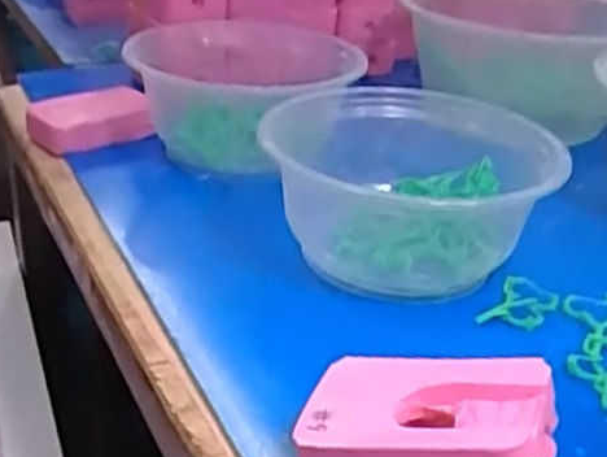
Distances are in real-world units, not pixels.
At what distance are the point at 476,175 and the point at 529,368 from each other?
18.0 centimetres

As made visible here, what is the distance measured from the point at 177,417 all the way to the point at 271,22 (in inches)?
12.52

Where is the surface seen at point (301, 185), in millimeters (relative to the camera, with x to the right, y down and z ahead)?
(-1, -18, 374)

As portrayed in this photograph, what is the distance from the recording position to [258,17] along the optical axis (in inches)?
22.45

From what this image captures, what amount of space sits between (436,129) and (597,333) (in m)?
0.134

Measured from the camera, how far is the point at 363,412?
270mm

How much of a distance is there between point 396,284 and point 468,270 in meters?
0.032

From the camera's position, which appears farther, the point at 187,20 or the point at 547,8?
the point at 547,8

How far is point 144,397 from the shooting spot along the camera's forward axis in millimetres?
370

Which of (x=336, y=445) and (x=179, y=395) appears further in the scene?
(x=179, y=395)

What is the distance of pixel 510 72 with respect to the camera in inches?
21.73

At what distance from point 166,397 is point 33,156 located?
24.5cm

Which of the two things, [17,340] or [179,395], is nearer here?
[179,395]

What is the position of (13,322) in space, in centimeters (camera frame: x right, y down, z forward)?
(-20.4, 6.6, 61.3)

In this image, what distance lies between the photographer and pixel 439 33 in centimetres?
52.9

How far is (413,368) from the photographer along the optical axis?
28.6 cm

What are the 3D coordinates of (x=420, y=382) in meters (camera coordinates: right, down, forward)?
(0.037, 0.048, 0.279)

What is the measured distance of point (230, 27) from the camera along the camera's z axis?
546 millimetres

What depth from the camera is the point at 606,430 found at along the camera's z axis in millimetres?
323

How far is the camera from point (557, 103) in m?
0.583

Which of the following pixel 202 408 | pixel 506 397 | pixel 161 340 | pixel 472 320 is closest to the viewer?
pixel 506 397

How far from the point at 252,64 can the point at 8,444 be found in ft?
0.909

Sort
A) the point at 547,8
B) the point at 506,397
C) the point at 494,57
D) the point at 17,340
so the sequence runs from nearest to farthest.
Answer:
the point at 506,397, the point at 494,57, the point at 17,340, the point at 547,8
